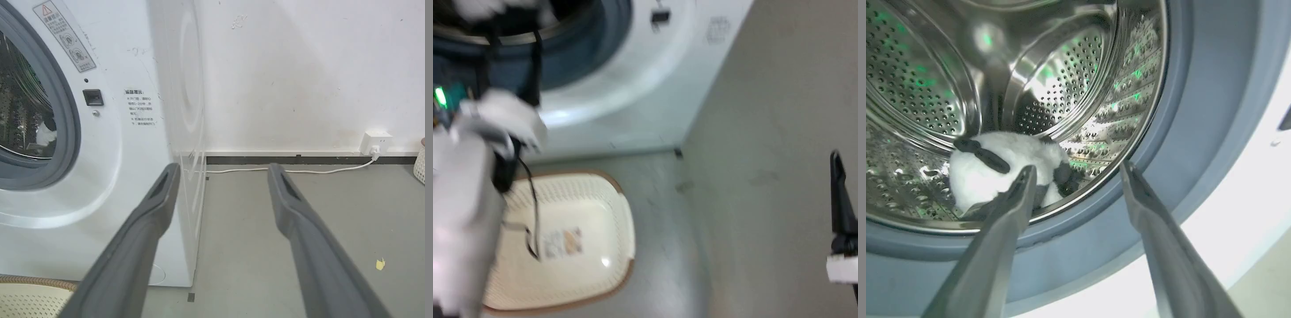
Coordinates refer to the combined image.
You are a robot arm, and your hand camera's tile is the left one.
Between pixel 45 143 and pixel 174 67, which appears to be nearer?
pixel 174 67

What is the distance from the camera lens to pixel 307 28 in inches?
26.49

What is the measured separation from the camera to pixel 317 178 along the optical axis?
0.873m

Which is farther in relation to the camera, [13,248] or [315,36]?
[315,36]

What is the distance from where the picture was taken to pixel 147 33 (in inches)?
8.96

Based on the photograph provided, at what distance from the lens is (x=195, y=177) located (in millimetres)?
570

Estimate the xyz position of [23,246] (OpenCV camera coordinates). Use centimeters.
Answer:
(-41.0, 19.0, 46.5)

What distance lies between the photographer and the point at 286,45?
2.309ft

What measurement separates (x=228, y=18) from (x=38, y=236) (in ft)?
2.524

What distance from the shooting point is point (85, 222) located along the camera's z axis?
401 mm

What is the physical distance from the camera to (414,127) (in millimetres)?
833

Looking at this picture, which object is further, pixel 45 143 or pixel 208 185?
pixel 208 185

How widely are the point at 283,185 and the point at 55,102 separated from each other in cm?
32.7

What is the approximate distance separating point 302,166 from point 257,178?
216 millimetres

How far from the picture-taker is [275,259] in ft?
1.979

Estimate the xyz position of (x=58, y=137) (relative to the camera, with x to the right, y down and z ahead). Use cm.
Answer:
(-23.1, -3.2, 32.4)

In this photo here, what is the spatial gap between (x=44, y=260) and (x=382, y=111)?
3.839 feet
